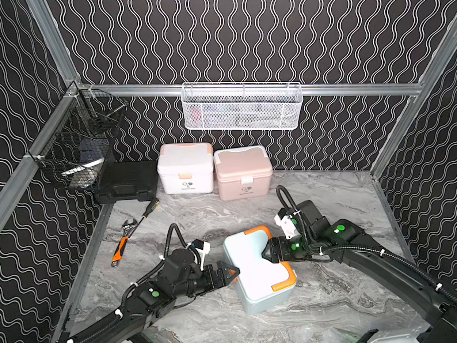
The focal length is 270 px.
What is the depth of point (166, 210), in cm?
109.7
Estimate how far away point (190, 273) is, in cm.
66.1
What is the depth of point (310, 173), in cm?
122.4
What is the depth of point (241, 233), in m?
0.852
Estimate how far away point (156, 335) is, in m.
0.808
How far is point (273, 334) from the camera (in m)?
0.812
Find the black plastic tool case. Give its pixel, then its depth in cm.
(125, 179), 119.7 cm
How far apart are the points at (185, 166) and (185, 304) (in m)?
0.539
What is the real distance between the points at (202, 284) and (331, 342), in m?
0.428
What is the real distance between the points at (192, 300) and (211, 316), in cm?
18.6
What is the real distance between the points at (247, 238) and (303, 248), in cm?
21.2
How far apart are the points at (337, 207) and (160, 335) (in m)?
0.808
